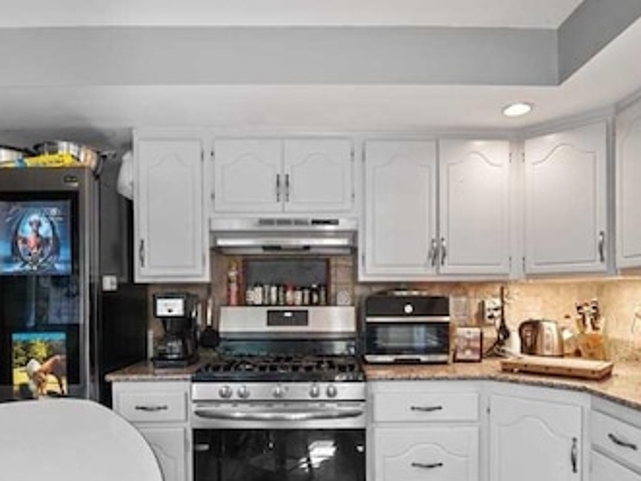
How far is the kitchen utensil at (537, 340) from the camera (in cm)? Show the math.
Endpoints: (518, 337), (562, 338)
Actual size ≈ 23.0 cm
Size in pixels = sqrt((562 - 518)^2 + (338 - 337)^2) = 44 px
Focal length ≈ 530 px
Distance = focal length * actual size / size in pixels = 530 * 23.0 / 44 = 277.0 cm
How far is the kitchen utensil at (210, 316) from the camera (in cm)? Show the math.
Endpoints: (209, 291), (209, 349)
Actual size ≈ 31.9 cm
Size in pixels = 349 - 291 = 58 px
Distance = focal length * actual size / size in pixels = 530 * 31.9 / 58 = 291.5 cm
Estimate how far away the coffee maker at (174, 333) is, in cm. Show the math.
Endpoints: (175, 291), (174, 364)
Actual size ≈ 36.2 cm
Size in pixels = sqrt((175 - 174)^2 + (364 - 291)^2) = 73 px
Distance = focal length * actual size / size in pixels = 530 * 36.2 / 73 = 262.8 cm
